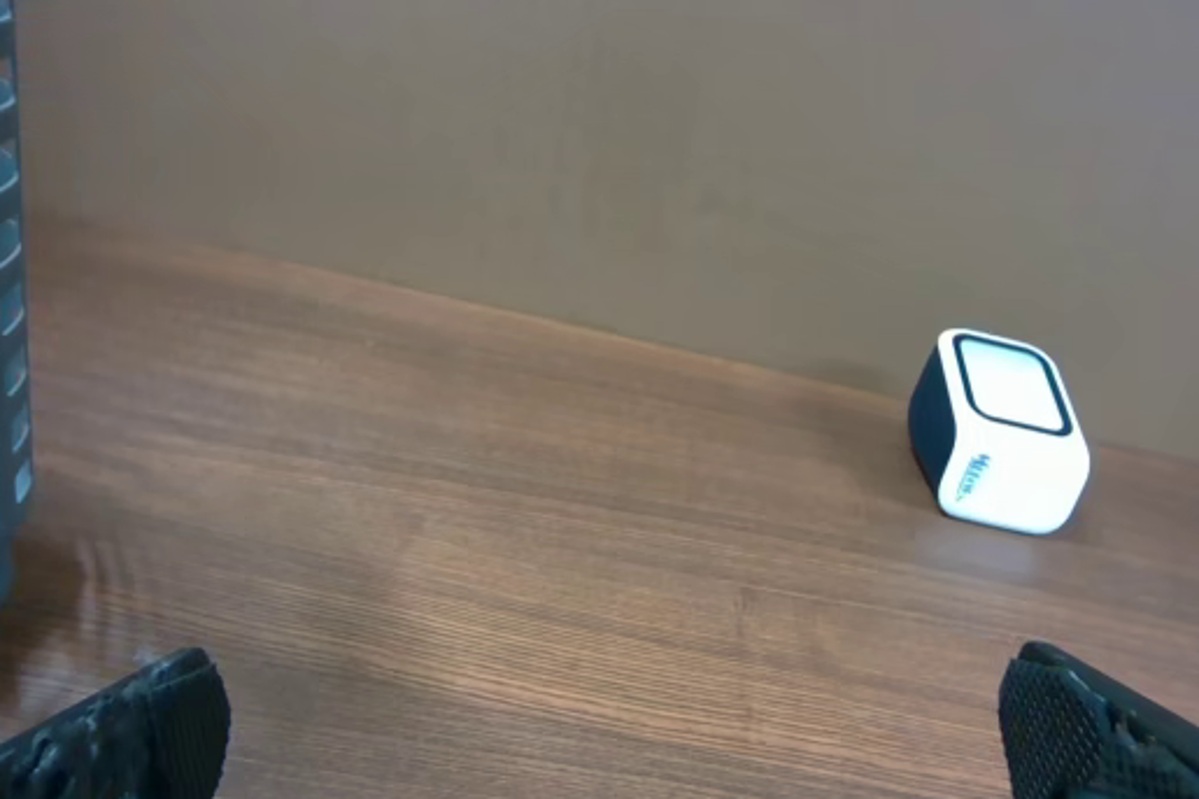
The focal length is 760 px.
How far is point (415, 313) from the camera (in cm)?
57.3
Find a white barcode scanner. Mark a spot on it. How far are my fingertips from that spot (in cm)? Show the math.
Where the fingertips would meet: at (611, 688), depth ≈ 9.5 cm
White barcode scanner: at (992, 420), depth ≈ 47.1 cm
Forward = object depth - fingertip depth = 47.1 - 9.5 = 37.6 cm
Right of the fingertips ≈ 23.5 cm
Down from the fingertips ≈ -3.4 cm
Straight-line distance = √(forward² + right² + down²) = √(37.6² + 23.5² + (-3.4)²) = 44.5 cm
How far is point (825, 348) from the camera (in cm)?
62.0
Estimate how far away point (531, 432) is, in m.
0.46
